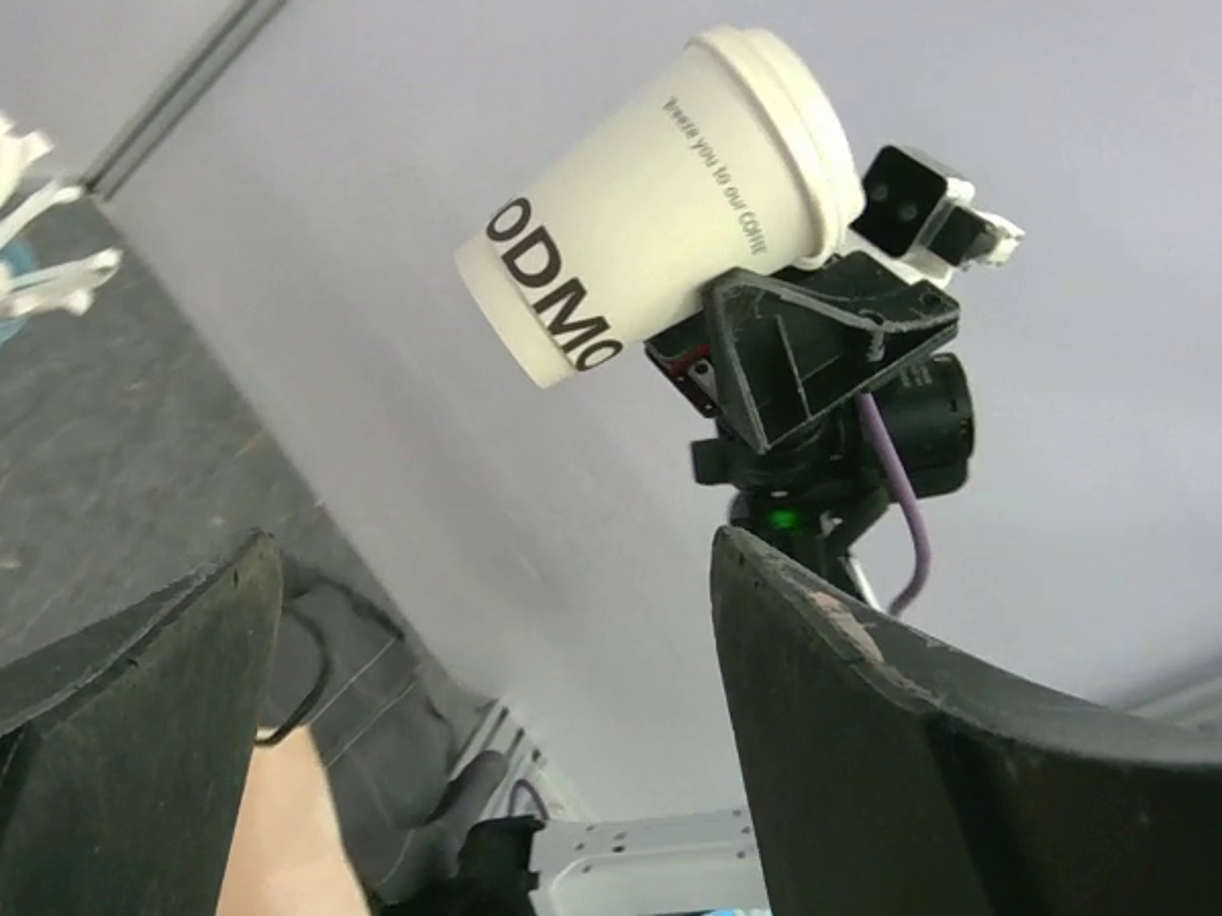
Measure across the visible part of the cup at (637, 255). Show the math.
Physical size ≈ 12.8 cm
Edge pixels: (519, 361), (823, 92)
Size in the image = sqrt((823 - 519)^2 + (361 - 92)^2) = 406 px
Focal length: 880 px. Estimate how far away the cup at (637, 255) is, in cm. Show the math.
Depth = focal length * physical size / size in the image = 880 * 12.8 / 406 = 27.7 cm
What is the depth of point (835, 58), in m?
0.735
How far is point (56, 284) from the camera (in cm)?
53.2
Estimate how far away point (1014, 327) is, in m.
0.744
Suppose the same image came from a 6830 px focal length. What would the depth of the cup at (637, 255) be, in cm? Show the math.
Depth = focal length * physical size / size in the image = 6830 * 12.8 / 406 = 215.3 cm
